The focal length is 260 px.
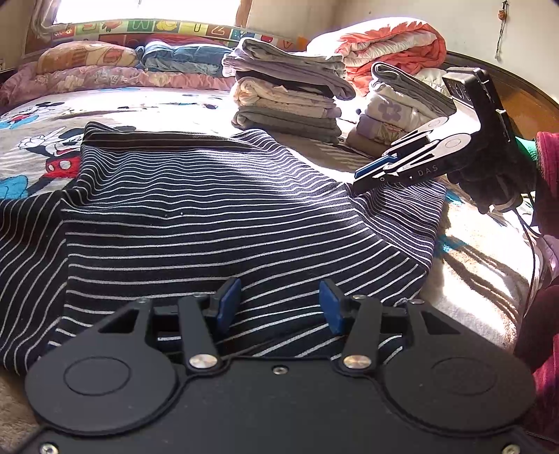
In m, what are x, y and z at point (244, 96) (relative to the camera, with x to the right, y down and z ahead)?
(-0.074, -0.258, 0.473)

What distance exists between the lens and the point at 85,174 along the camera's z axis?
0.181 meters

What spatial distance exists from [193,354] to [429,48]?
4.171 ft

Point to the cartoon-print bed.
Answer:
(31, 132)

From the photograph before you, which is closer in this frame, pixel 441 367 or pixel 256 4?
pixel 441 367

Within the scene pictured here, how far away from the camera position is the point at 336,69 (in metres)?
0.507

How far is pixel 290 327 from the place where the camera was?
134mm

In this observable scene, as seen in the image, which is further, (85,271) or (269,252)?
(269,252)

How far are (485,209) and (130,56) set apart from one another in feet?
4.740

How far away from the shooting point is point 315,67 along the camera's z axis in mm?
484

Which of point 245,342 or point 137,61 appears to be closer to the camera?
point 245,342

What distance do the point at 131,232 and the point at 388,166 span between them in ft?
0.802

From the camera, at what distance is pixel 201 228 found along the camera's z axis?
189 millimetres

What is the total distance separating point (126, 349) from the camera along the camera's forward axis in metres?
0.057

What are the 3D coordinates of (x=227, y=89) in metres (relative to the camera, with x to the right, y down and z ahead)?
(-0.261, -0.665, 1.142)

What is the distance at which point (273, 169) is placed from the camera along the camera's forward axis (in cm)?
33.0

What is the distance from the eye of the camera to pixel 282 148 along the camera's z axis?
0.383m

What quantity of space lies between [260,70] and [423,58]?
2.767 ft
